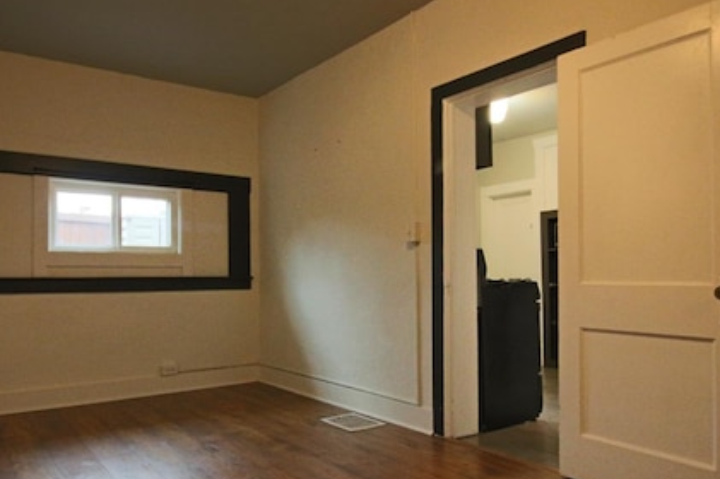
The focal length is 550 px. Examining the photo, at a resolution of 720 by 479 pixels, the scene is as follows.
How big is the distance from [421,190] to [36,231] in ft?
9.30

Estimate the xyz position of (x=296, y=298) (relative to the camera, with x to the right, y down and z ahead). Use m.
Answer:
(-0.53, 0.50, 4.58)

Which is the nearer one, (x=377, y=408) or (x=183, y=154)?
(x=377, y=408)

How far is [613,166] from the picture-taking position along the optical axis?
241 centimetres

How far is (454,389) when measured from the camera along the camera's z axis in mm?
3204

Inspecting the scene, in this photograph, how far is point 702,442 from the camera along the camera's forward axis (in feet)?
6.73

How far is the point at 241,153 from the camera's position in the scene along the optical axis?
5.07 metres

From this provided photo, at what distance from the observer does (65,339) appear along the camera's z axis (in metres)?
4.05

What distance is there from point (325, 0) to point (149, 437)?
9.21 ft

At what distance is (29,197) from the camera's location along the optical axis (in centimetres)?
401

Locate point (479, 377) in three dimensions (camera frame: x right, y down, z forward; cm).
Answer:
(73, 85, 336)

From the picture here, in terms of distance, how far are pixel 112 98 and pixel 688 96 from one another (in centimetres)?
395

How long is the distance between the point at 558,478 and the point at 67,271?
11.9ft

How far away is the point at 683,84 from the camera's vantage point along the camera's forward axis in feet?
7.25

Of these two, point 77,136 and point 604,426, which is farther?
point 77,136

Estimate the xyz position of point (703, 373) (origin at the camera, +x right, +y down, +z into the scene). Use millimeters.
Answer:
(1284, 506, 2074)

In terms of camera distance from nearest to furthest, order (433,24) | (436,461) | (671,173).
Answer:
(671,173) → (436,461) → (433,24)

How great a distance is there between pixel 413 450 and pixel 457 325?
0.77m

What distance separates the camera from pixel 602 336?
2412 mm

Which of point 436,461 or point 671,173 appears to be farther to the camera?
point 436,461

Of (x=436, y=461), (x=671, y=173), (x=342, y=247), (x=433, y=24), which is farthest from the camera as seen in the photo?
(x=342, y=247)

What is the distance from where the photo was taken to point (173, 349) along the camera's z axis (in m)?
4.52

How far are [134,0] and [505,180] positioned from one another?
4.50 m
